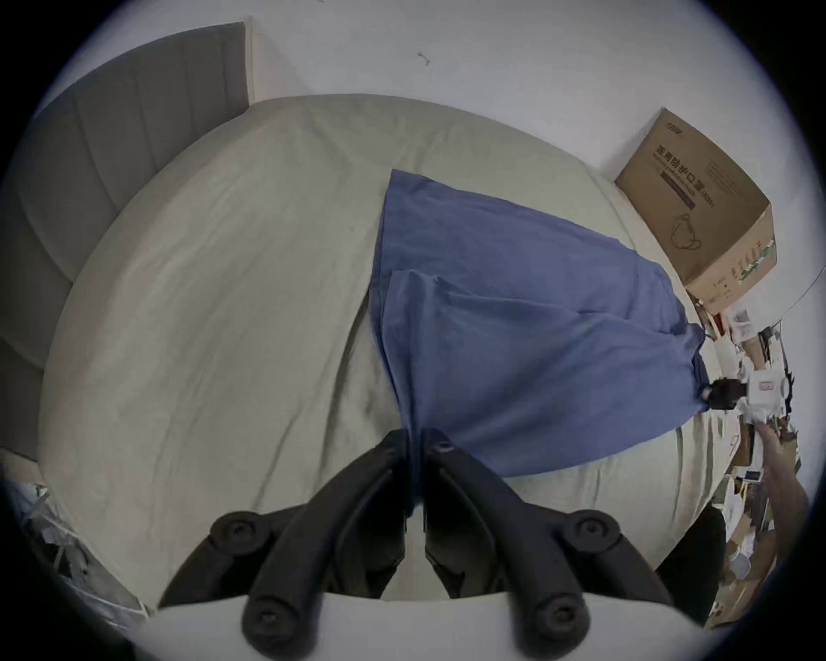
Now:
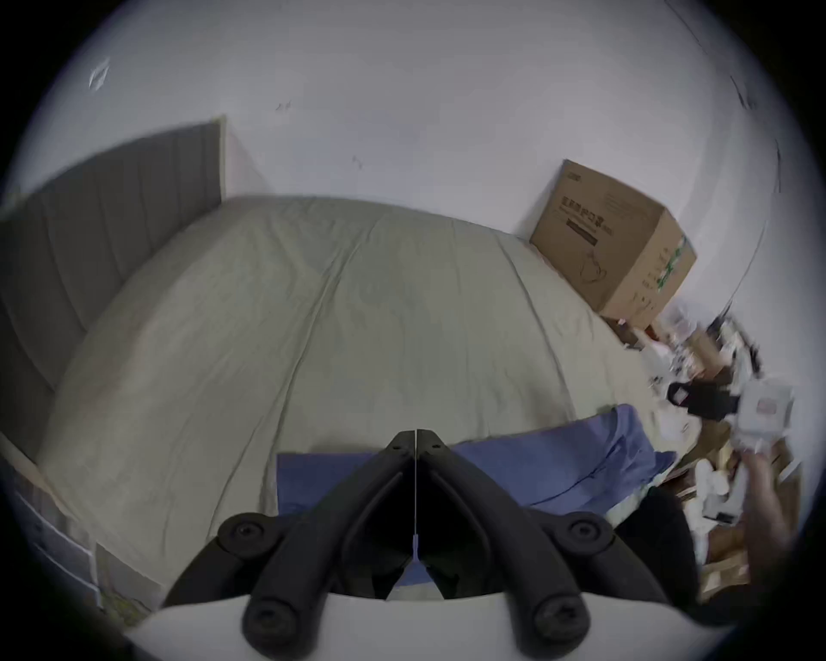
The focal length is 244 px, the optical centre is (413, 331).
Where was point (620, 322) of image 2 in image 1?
[699, 302]
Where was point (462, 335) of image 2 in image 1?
[586, 286]
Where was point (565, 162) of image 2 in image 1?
[664, 110]
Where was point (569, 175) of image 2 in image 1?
[668, 126]
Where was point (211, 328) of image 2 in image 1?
[212, 251]
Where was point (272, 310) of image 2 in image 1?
[310, 219]
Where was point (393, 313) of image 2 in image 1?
[501, 237]
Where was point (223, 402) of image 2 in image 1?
[221, 385]
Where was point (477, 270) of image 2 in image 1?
[581, 202]
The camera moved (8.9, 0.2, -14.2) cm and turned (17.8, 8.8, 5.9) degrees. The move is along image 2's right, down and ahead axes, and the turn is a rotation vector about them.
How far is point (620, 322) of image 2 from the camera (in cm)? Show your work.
Same point in image 1: (699, 302)
Lens distortion: too large to triangulate
Estimated depth ≈ 79.1 cm
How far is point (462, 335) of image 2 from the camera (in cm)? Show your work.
Same point in image 1: (586, 286)
Lens distortion: too large to triangulate
Estimated depth ≈ 44.6 cm
